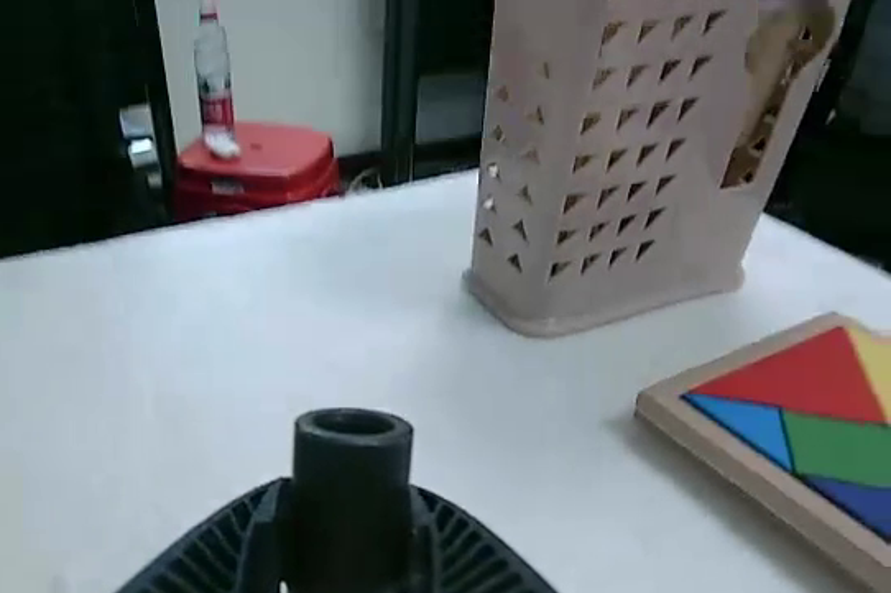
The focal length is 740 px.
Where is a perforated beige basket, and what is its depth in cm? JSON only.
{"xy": [637, 148], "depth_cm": 30.0}
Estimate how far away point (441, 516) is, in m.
0.122
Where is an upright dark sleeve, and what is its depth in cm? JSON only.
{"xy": [350, 526], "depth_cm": 11.9}
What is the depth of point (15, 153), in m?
0.657
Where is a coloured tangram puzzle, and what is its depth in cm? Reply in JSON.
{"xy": [809, 434], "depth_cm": 27.1}
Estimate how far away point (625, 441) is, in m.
0.292
